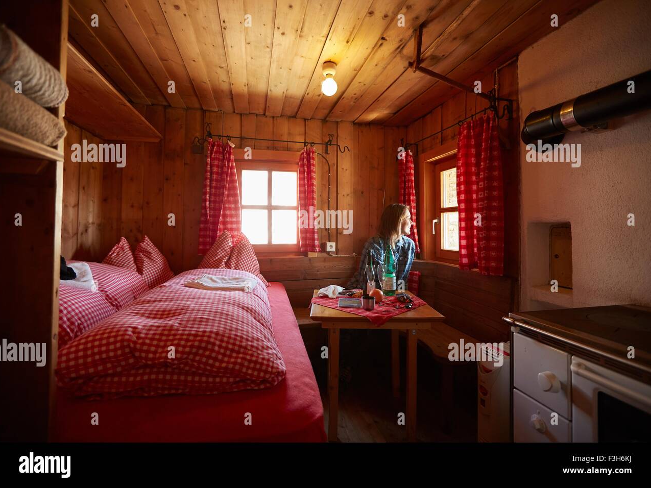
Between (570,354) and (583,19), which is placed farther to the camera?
(583,19)

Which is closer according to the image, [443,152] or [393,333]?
[393,333]

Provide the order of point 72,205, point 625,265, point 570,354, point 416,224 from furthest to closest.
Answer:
point 416,224, point 72,205, point 625,265, point 570,354

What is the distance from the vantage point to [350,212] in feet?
11.8

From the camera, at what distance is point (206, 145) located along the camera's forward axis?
3.23 m

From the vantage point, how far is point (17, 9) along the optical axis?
0.97 m

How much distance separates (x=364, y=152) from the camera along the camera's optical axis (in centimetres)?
366

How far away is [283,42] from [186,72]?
100 centimetres

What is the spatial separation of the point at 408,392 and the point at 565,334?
1.05 metres

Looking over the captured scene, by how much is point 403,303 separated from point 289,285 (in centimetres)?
163

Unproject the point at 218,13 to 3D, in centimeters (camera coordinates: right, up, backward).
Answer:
(-69, 148, -182)

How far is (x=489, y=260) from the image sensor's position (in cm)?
230

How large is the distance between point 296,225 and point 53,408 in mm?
2674

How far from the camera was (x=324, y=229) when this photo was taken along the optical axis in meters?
3.55

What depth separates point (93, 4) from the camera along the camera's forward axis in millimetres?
1741

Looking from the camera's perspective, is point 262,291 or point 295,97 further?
point 295,97

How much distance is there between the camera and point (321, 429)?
1074 millimetres

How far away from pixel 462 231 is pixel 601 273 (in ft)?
3.47

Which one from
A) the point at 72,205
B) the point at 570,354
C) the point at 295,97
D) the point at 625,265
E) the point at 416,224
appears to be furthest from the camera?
the point at 416,224

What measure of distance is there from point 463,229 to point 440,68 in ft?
4.62

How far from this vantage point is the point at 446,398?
2033mm

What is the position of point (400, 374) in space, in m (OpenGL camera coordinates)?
(0.73, -1.28, -2.79)

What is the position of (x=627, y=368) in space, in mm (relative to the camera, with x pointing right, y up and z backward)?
(984, -405, -927)
